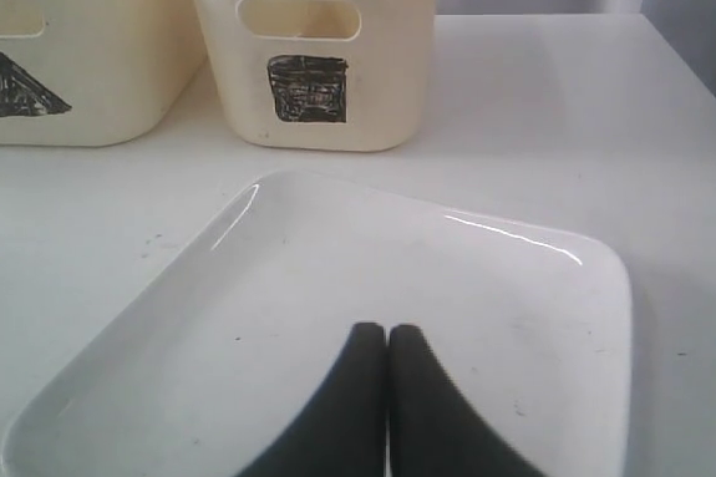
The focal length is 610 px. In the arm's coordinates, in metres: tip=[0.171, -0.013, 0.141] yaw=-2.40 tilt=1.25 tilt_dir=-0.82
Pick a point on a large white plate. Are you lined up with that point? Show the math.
Large white plate: pixel (360, 303)
Spot straight below the gripper: below the picture
Error right in the picture ≈ -0.015 m
Error up in the picture ≈ 0.159 m
Picture right, in the arm's axes = (cos(yaw), sin(yaw)) = (cos(-2.40), sin(-2.40)) = (-0.737, -0.675)
Picture up, in the arm's axes = (-sin(yaw), cos(yaw)) = (0.675, -0.737)
Move = error right × picture right + error up × picture up = -0.015 × (-0.737, -0.675) + 0.159 × (0.675, -0.737) = (0.118, -0.107) m
Goal = tip + move = (0.171, -0.013) + (0.118, -0.107) = (0.289, -0.120) m
Distance to move = √(0.118² + (-0.107)²) = 0.159 m
Lined up (within 0.02 m)? 0.159 ≥ 0.02, so no
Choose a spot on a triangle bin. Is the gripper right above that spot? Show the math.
Triangle bin: pixel (61, 47)
Spot straight below the gripper: below the picture
Error right in the picture ≈ -0.215 m
Error up in the picture ≈ 0.314 m
Picture right, in the arm's axes = (cos(yaw), sin(yaw)) = (cos(-2.40), sin(-2.40)) = (-0.737, -0.675)
Picture up, in the arm's axes = (-sin(yaw), cos(yaw)) = (0.675, -0.737)
Move = error right × picture right + error up × picture up = -0.215 × (-0.737, -0.675) + 0.314 × (0.675, -0.737) = (0.370, -0.086) m
Goal = tip + move = (0.171, -0.013) + (0.370, -0.086) = (0.541, -0.099) m
Distance to move = √(0.370² + (-0.086)²) = 0.380 m
Lined up (within 0.02 m)? 0.380 ≥ 0.02, so no
